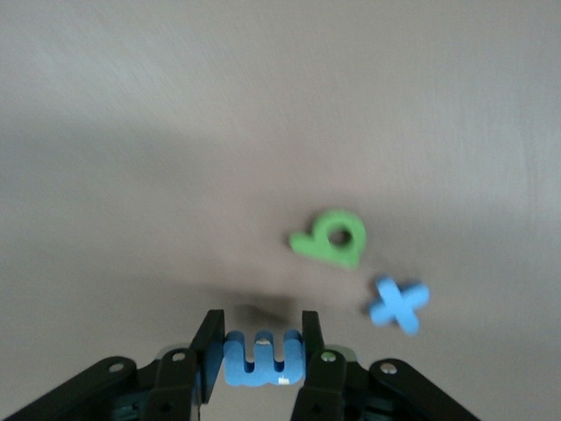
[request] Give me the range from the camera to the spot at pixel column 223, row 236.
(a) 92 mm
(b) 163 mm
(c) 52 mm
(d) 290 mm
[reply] b
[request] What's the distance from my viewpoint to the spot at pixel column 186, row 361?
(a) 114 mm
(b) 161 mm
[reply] a
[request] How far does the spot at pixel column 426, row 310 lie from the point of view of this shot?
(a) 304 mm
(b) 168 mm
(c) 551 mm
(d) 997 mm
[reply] b
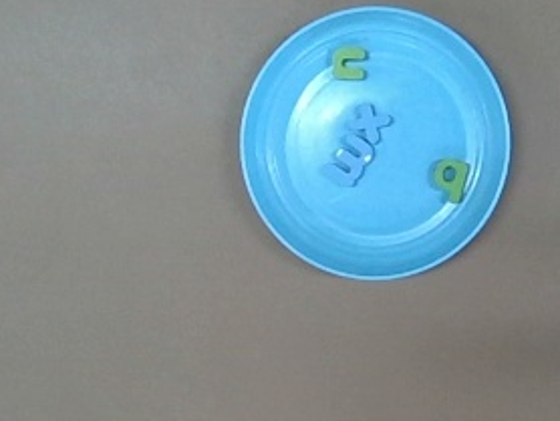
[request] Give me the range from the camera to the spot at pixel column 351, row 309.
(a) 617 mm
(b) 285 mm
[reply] a
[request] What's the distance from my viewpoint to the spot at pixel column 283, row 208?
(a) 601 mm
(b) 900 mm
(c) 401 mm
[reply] a
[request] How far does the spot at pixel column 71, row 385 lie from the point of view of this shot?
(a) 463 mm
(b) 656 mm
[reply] b
